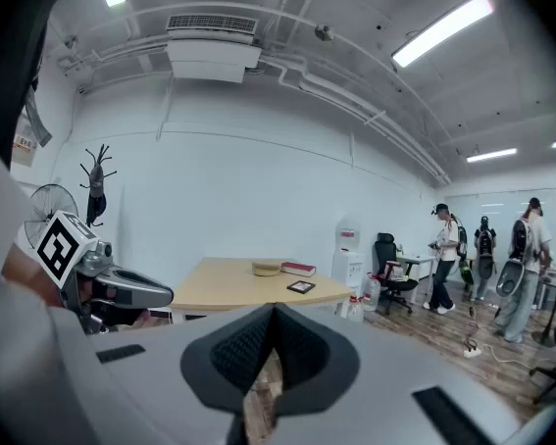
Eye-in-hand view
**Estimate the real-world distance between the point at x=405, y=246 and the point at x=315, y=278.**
The 3D distance between the point at x=405, y=246 and the point at x=315, y=278 comes to 2.85 m.

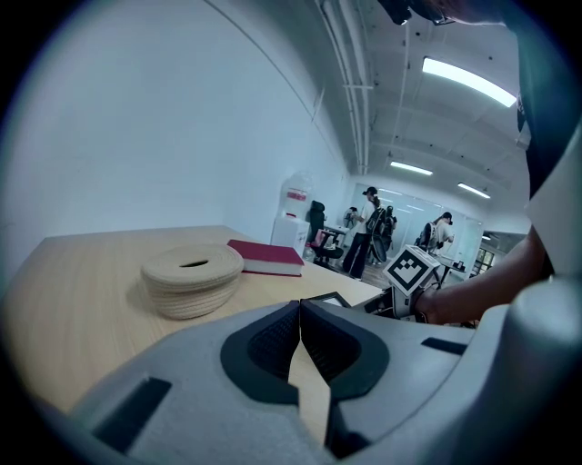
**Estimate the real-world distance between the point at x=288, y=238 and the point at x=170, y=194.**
The 3D distance between the point at x=288, y=238 and the point at x=170, y=194 comes to 1.05 m.

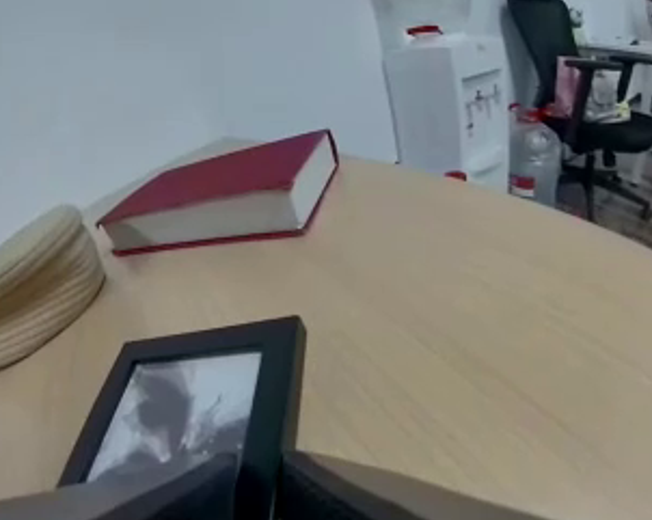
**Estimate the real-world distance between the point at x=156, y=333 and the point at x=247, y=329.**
The 3D distance between the point at x=156, y=333 and the point at x=247, y=329 comes to 0.14 m.

